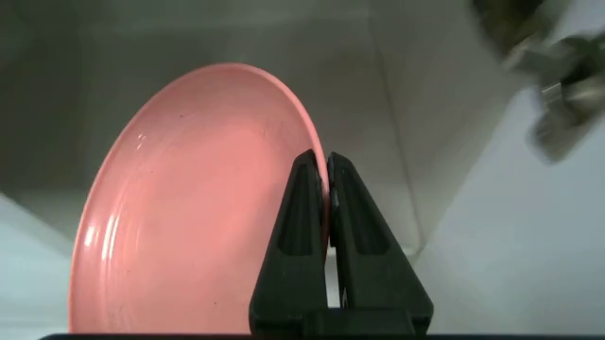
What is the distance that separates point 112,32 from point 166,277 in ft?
1.974

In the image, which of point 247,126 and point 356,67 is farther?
point 356,67

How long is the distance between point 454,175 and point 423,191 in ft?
0.243

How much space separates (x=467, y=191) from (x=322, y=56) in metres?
0.370

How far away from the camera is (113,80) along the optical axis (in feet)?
1.646

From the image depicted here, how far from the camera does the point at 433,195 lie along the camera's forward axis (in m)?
0.261

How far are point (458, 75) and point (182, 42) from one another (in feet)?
1.628

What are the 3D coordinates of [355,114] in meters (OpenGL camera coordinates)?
(0.078, 0.078, -0.421)

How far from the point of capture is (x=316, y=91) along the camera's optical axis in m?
0.456

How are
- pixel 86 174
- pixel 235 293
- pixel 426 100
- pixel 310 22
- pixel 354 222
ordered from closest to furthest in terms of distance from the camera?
pixel 354 222, pixel 235 293, pixel 426 100, pixel 86 174, pixel 310 22

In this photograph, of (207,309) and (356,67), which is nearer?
(207,309)

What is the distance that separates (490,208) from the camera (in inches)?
6.99

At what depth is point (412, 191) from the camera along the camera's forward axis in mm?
321

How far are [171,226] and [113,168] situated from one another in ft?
0.162

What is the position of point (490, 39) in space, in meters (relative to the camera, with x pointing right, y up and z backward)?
(0.098, 0.068, -0.154)

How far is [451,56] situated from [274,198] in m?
0.170

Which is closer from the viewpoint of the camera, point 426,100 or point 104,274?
point 104,274

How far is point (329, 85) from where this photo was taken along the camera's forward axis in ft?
1.510

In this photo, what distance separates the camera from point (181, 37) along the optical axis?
56.0cm

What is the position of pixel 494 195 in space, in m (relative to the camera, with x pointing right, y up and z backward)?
(0.111, -0.014, -0.172)

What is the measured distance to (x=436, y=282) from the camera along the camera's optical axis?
0.270m

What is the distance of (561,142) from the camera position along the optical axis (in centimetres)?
12.2

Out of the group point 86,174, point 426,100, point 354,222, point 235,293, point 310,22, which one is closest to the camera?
point 354,222
